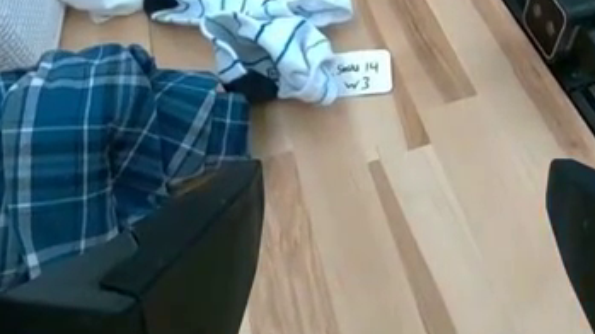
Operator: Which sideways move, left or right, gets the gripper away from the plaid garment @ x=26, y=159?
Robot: right
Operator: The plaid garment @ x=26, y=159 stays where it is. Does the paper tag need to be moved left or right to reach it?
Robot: left
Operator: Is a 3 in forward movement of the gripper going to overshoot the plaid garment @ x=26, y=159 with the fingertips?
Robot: no
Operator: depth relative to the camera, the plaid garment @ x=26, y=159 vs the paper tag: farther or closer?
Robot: closer
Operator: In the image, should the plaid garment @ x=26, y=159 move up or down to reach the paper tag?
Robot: up
